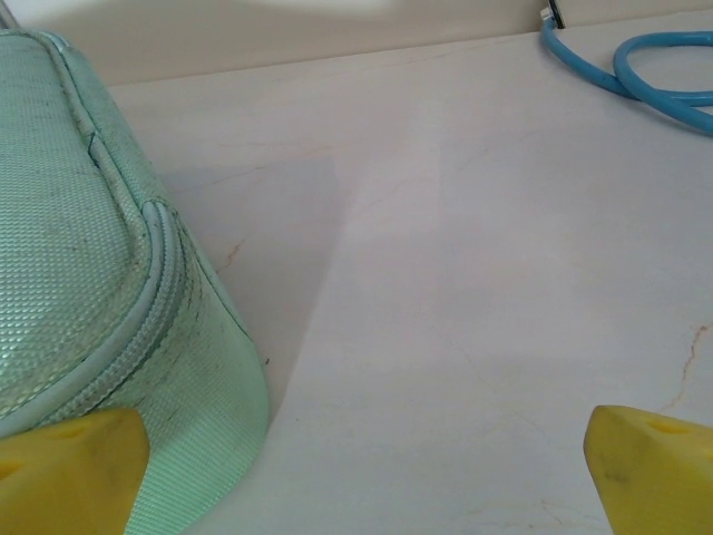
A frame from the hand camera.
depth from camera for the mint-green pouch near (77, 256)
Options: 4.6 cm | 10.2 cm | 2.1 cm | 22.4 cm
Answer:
10.2 cm
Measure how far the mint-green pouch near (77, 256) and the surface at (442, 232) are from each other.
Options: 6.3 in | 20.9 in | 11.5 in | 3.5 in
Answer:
6.3 in
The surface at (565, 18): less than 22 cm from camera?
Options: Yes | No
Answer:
No
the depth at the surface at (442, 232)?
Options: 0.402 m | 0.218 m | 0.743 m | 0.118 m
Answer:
0.218 m
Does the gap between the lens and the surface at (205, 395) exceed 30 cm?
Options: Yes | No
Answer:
No
